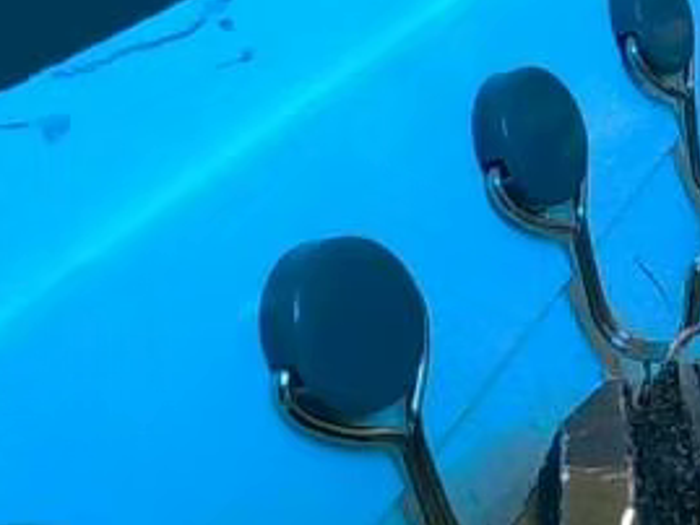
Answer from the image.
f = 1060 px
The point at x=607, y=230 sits 140 millimeters from the camera.
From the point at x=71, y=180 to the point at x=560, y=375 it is 62 millimeters.
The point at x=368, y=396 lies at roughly 105 millimeters from the camera.
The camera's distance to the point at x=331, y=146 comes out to 111 millimeters.
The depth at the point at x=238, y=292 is 100 millimeters.
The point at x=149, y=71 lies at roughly 106 millimeters from the camera.
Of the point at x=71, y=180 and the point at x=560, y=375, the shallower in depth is the point at x=71, y=180.
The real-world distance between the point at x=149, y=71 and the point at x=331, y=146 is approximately 19 millimeters.
